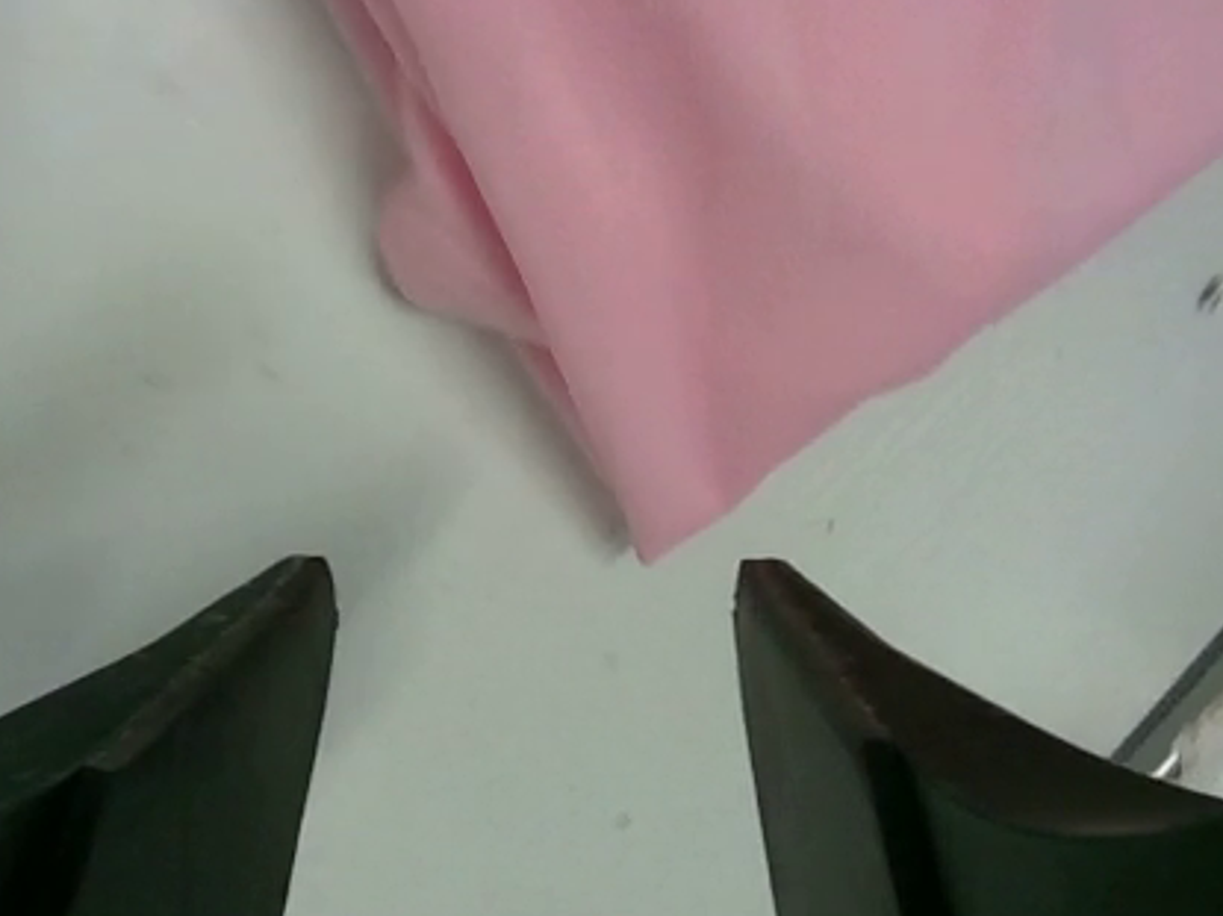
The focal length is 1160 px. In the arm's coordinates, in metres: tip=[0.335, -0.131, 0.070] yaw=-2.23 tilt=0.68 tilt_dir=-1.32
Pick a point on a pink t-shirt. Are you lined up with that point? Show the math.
Pink t-shirt: at (864, 63)
Going straight down, the gripper lands at: (374, 421)
Gap right in the image ≈ 0.101 m
Gap up in the image ≈ 0.059 m
Image right, in the arm's axes = (cos(yaw), sin(yaw)) = (cos(-2.23), sin(-2.23)) = (-0.612, -0.790)
Image up, in the arm's axes = (-sin(yaw), cos(yaw)) = (0.790, -0.612)
Move = gap right · image right + gap up · image up = 0.101 · (-0.612, -0.790) + 0.059 · (0.790, -0.612) = (-0.015, -0.116) m
Target = tip + move = (0.335, -0.131) + (-0.015, -0.116) = (0.320, -0.247) m
Distance to move = √((-0.015)² + (-0.116)²) = 0.117 m
Lined up (within 0.02 m)? 0.117 ≥ 0.02, so no
